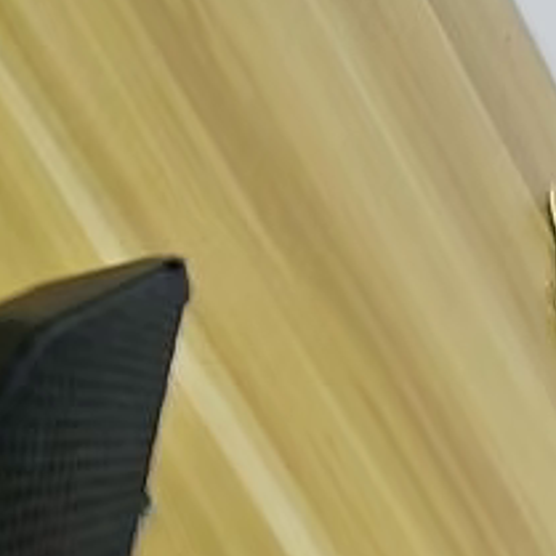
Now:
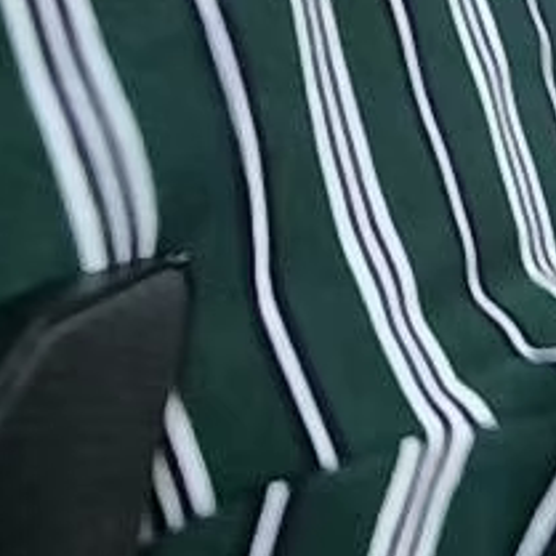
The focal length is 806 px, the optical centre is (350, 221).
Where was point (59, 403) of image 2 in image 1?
on the gripper
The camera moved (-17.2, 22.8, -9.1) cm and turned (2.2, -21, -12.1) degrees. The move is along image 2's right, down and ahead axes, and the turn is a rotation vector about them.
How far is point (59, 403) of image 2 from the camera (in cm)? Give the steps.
Match in image 1: it moves with the camera, so can't triangulate
Depth by eye ~ 7.2 cm
